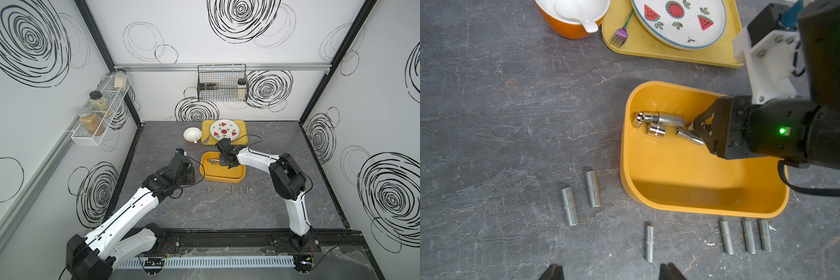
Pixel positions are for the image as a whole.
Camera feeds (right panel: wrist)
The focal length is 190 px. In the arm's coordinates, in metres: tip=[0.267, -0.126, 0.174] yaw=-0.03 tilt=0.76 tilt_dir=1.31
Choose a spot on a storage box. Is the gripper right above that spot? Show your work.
Storage box: at (706, 211)
Spot straight below the gripper: (584, 239)
Offset right in the picture ≈ 0.145 m
Offset up in the picture ≈ 0.033 m
Picture right, in the arm's axes = (cos(yaw), sin(yaw)) = (cos(-0.03), sin(-0.03)) = (1.000, -0.030)
Picture up, in the arm's axes = (-sin(yaw), cos(yaw)) = (0.030, 1.000)
Move = offset right × picture right + offset up × picture up = 0.145 × (1.000, -0.030) + 0.033 × (0.030, 1.000) = (0.146, 0.029) m
Target = tip + move = (0.267, -0.126) + (0.146, 0.029) = (0.413, -0.097) m
Length of the move = √(0.146² + 0.029²) = 0.149 m
Lined up (within 0.02 m)? 0.149 ≥ 0.02, so no
